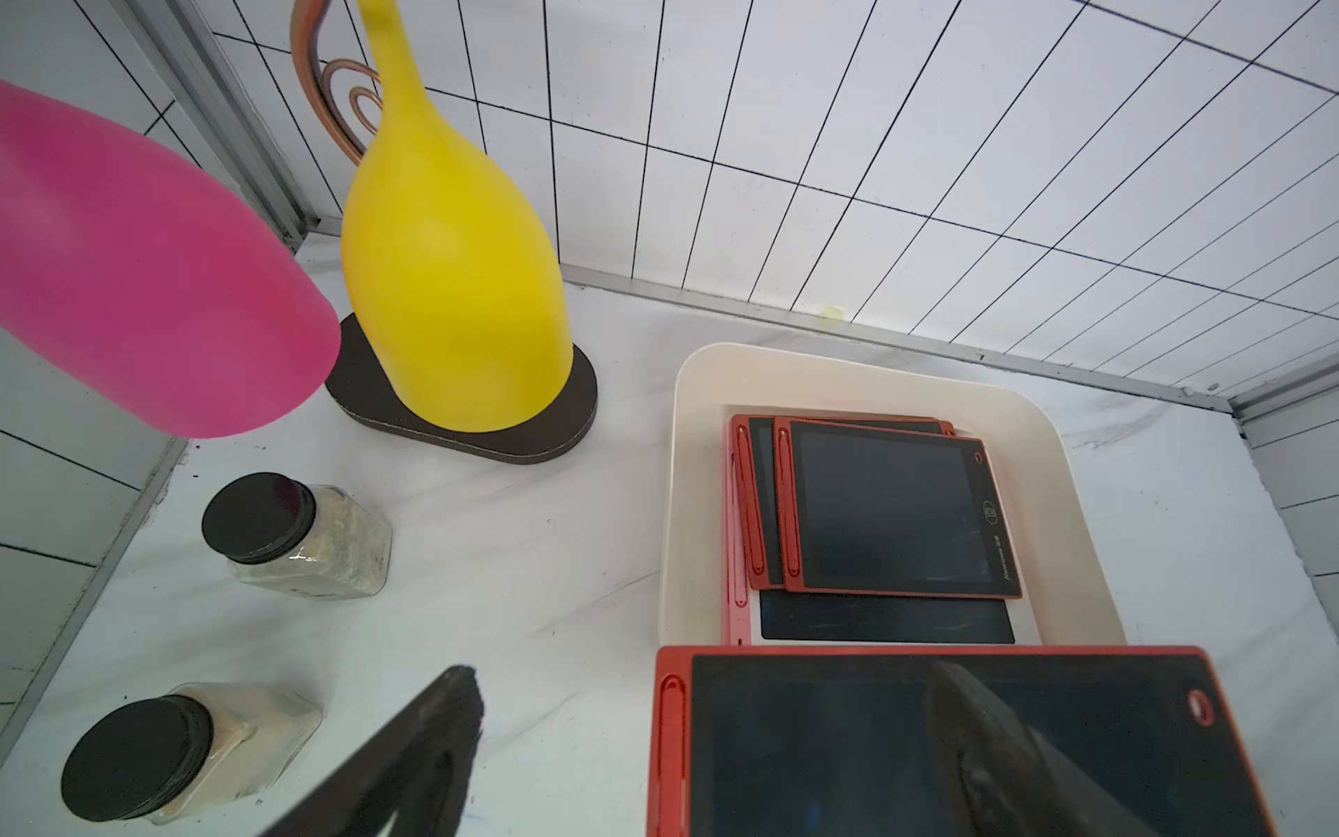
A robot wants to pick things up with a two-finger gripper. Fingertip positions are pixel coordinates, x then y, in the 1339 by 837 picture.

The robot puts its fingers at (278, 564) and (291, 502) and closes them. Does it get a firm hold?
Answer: No

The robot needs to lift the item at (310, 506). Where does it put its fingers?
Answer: [[270, 597], [298, 473]]

